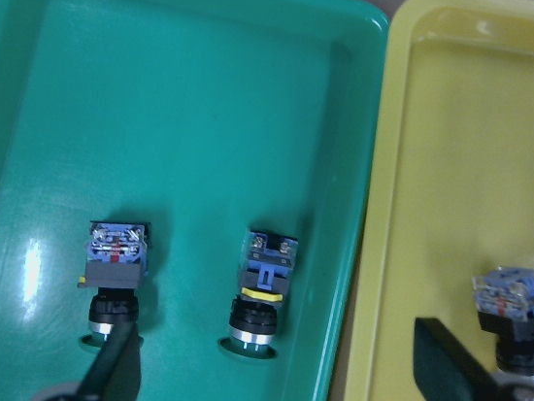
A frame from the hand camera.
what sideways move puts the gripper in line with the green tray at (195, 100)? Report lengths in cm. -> 4.2 centimetres left.
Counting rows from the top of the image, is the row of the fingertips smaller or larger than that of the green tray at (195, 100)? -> Larger.
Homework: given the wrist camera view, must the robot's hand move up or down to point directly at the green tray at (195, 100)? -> Up.
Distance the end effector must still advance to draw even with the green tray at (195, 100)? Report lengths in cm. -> 15.4 centimetres.
